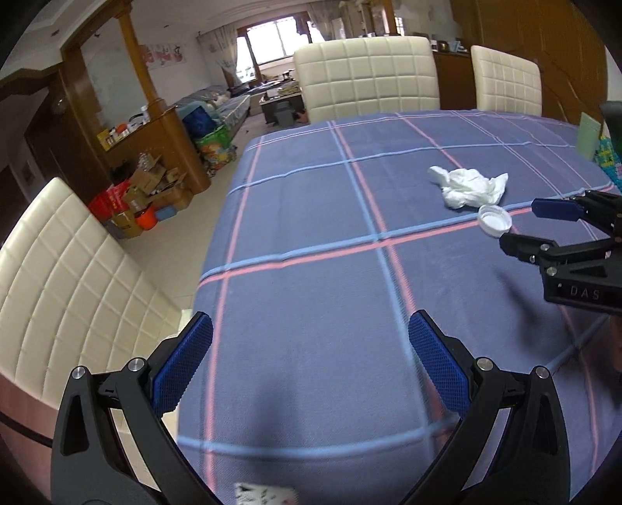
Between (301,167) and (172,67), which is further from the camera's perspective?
(172,67)

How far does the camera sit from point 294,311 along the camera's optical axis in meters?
0.19

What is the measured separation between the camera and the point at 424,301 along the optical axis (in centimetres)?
16.7

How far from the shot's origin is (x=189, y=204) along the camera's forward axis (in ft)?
6.56

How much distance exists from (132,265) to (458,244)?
59.7 cm

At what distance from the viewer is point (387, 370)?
0.14 metres

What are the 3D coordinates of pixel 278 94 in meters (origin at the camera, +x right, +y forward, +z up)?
(-0.427, 2.770, 2.123)

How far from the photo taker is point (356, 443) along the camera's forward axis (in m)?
0.11

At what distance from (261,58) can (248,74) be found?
1.632 ft

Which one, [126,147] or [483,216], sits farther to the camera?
[126,147]

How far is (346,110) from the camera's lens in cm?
56.3

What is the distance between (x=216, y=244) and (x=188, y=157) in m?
2.06

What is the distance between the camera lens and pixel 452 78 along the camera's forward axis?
530mm

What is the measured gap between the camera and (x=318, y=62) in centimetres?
47.6

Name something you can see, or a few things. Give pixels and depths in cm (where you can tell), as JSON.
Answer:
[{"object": "printed scrap", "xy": [264, 495]}, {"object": "tissue", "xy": [469, 187], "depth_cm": 20.6}]

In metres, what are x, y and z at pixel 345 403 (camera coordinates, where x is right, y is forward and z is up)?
(0.022, 0.131, -0.099)

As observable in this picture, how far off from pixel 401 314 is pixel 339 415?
85 millimetres

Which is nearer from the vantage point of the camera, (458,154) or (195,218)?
(458,154)
